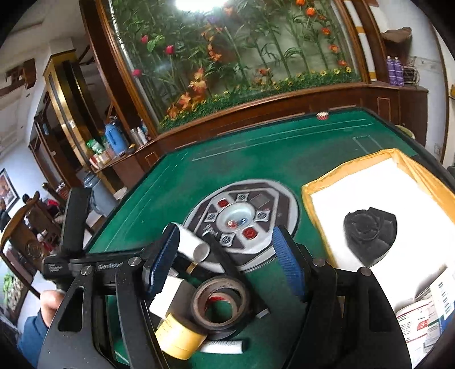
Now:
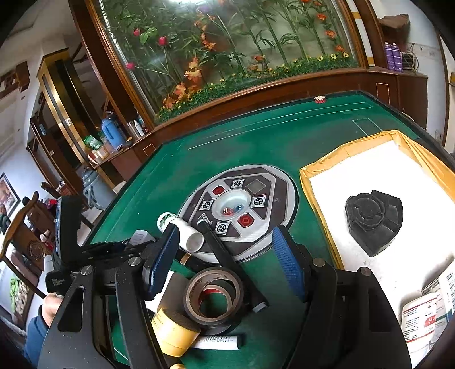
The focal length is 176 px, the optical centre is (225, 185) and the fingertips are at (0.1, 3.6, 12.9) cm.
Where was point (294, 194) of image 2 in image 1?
[296, 209]
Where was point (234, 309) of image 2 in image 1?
[239, 315]
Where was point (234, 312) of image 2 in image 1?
[239, 318]
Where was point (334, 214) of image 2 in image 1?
[333, 229]
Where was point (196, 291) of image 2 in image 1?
[203, 298]
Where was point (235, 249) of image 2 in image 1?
[239, 260]
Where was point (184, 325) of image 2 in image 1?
[192, 329]
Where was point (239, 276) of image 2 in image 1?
[243, 284]
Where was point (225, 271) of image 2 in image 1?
[231, 280]
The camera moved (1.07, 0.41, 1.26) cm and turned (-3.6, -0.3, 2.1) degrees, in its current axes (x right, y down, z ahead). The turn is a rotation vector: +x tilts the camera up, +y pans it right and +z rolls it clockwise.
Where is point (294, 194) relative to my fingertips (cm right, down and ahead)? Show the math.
Same point in image 1: (296, 209)
Lens distortion: small
Corrected for the turn = (296, 209) rotated by (3.6, 0.3, -2.1) degrees = (297, 195)
Parallax in x = 297 − 294 = 3 px, too small to triangulate
Depth by eye ≈ 23.3 cm
Right of the camera ≈ 9.7 cm
Down from the camera ≈ 1.2 cm
Offset = (right, down, depth) − fingertips = (9.7, 1.2, 23.3) − (0.1, 3.6, 12.9) = (9.6, -2.4, 10.4) cm
Between the fingers? no
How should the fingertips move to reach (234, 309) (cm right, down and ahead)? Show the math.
Same point in image 1: (239, 315)
Lens distortion: too large to triangulate
Depth by eye ≈ 12.1 cm
Right of the camera ≈ 0.8 cm
Down from the camera ≈ 10.5 cm
Offset = (right, down, depth) − fingertips = (0.8, 10.5, 12.1) − (0.1, 3.6, 12.9) = (0.7, 6.9, -0.8) cm
Between the fingers? no
